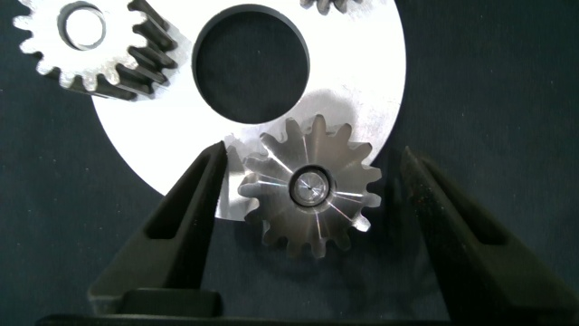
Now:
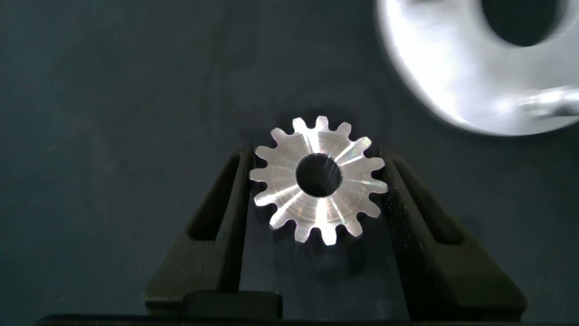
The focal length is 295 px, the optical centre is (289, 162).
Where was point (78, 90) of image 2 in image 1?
out of view
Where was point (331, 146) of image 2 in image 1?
moved
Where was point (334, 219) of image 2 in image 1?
moved
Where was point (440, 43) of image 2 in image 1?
[199, 130]
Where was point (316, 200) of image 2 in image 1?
moved
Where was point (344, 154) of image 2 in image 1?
moved
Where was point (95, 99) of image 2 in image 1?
out of view
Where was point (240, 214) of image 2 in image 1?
on the gripper
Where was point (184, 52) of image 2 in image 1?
out of view
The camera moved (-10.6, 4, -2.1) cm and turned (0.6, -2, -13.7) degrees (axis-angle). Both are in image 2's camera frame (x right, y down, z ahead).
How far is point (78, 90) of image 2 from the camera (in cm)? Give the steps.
Same point in image 1: out of view, so can't triangulate
Estimated depth: about 15.0 cm
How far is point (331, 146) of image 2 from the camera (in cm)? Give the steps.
Same point in image 1: it moved, so can't triangulate
Estimated depth: about 11.3 cm
